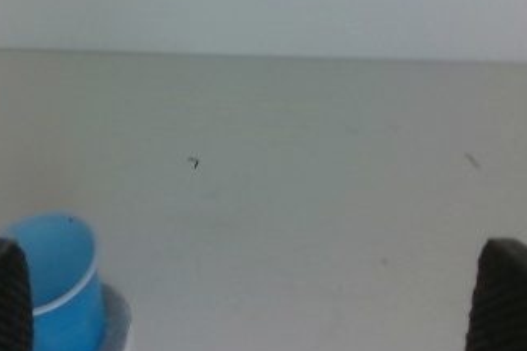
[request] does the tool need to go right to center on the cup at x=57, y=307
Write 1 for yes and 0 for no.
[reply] 0
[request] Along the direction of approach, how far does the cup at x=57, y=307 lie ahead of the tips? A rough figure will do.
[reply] About 23 centimeters.
